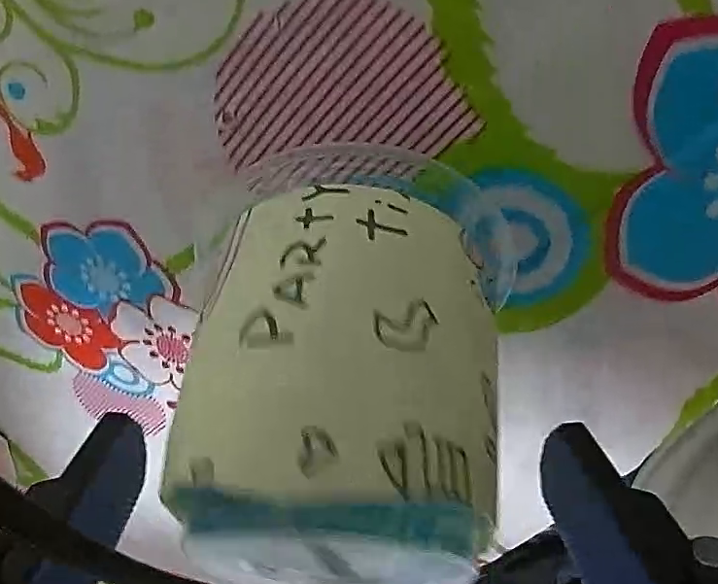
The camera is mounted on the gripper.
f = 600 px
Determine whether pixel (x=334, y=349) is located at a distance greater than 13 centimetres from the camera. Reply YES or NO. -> NO
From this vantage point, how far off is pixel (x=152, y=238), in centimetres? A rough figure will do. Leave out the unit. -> 16
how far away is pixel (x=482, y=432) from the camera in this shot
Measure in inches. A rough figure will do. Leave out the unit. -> 4
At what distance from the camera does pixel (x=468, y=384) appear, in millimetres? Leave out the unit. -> 96
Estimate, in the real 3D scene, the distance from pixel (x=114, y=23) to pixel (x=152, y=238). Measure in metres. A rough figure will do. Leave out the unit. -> 0.06
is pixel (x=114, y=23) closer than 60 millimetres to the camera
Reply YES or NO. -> NO
